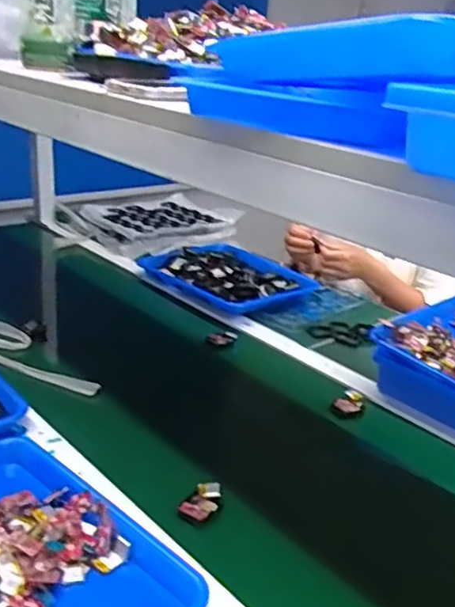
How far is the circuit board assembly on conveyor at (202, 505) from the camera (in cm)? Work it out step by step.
Opposite edges: (219, 483), (185, 520)
True span ≈ 5.5 cm
Span in pixels = √((219 − 185)² + (520 − 483)²) = 50 px
Focal length ≈ 630 px
Depth = focal length × true span / span in pixels = 630 × 5.5 / 50 = 69.3 cm
